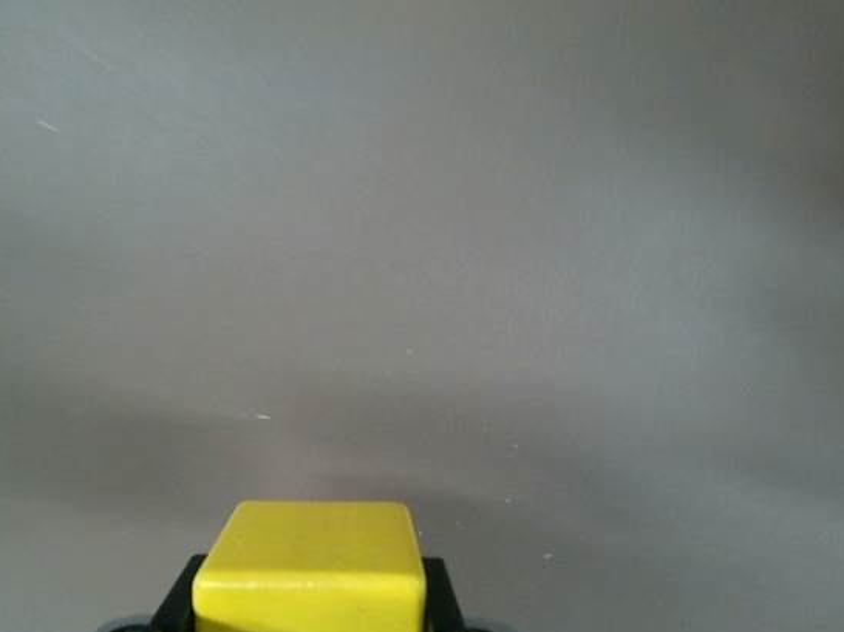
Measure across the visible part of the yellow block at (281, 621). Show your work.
Actual size ≈ 4.7 cm
Edges: (197, 621), (421, 621)
Apparent size = 421 - 197 = 224 px
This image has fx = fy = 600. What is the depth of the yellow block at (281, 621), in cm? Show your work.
Distance from the camera = focal length * actual size / apparent size = 600 * 4.7 / 224 = 12.6 cm
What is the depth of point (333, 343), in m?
0.259
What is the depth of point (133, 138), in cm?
24.1
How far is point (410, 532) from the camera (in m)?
0.152
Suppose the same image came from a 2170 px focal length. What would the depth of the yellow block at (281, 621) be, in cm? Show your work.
Distance from the camera = focal length * actual size / apparent size = 2170 * 4.7 / 224 = 45.5 cm
